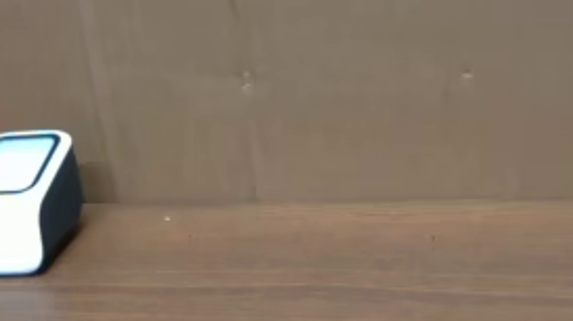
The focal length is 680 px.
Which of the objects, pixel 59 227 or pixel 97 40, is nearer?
pixel 59 227

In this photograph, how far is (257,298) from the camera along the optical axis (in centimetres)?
49.2

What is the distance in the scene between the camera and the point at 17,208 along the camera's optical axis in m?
0.545

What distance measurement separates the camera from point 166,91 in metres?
0.646

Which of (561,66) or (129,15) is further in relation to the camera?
(129,15)

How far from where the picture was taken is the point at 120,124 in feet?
2.192

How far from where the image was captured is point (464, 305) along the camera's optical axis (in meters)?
0.458

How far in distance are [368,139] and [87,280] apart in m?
0.274

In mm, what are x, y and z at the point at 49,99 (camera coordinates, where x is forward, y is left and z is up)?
(676, 233, 59)

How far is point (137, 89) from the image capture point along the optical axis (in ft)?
2.135

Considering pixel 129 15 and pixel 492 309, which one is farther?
pixel 129 15

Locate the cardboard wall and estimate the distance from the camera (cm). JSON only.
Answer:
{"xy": [458, 19], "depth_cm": 57.3}

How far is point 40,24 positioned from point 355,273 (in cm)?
37.7

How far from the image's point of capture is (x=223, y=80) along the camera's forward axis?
631 mm

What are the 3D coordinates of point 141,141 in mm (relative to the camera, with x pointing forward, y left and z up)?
(671, 142, 17)

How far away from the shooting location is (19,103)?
68.4 cm

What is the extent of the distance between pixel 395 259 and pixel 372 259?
0.018 meters

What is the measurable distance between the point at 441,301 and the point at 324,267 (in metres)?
0.099
